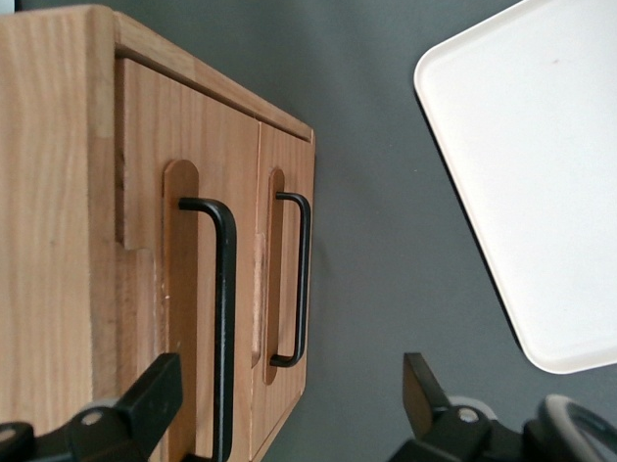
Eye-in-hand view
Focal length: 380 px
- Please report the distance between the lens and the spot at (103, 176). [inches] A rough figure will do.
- approx. 7 in
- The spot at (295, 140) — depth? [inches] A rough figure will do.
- approx. 16 in
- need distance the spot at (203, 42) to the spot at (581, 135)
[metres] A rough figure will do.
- approx. 0.47 m
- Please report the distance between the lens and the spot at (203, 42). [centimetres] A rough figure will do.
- approx. 51 cm
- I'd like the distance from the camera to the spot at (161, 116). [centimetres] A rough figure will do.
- approx. 20 cm
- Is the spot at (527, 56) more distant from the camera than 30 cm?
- yep
